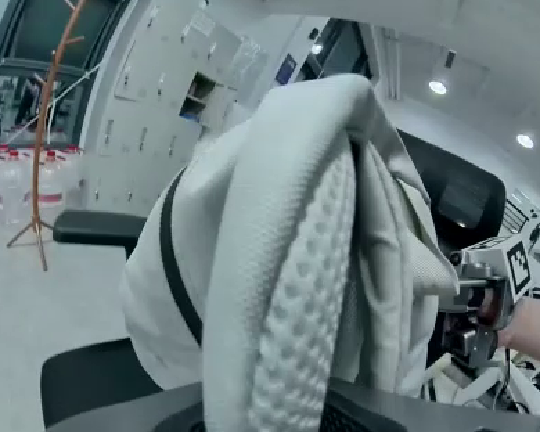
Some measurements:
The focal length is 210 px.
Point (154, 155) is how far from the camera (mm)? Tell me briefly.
From the lens, point (154, 155) is about 1776mm away.
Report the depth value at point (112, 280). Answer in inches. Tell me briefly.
From where the picture was taken, point (112, 280) is about 42.0in away.
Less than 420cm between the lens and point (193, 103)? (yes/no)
Yes.
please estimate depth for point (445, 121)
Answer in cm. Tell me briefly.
From where the picture was taken, point (445, 121) is about 539.1cm away.
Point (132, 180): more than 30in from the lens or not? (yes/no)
Yes.
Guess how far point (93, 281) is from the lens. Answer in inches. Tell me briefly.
The range from the camera to point (93, 281) is 38.2in.
